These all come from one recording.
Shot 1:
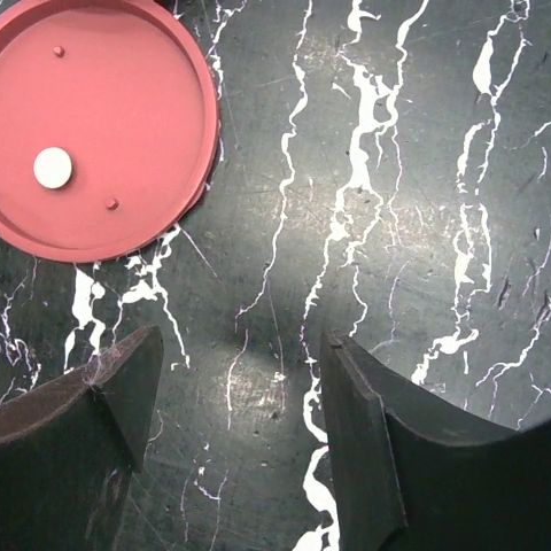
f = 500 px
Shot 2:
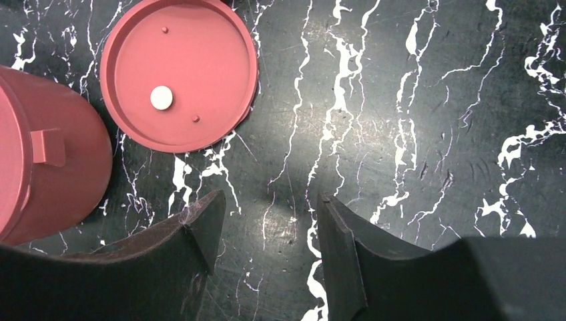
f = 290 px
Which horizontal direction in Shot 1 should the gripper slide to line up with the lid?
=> left
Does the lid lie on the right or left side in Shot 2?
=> left
